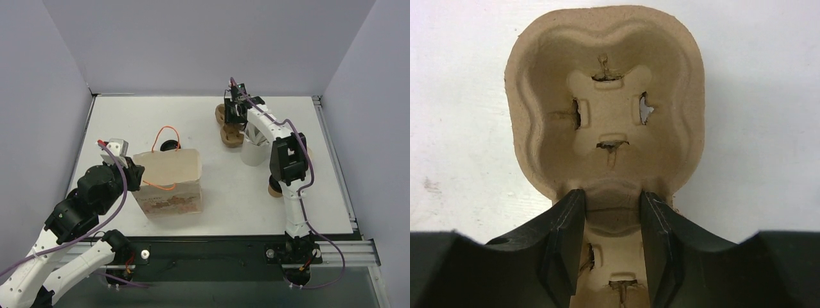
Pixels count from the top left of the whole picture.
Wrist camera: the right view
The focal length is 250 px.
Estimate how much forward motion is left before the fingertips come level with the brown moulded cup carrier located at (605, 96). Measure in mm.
~56mm

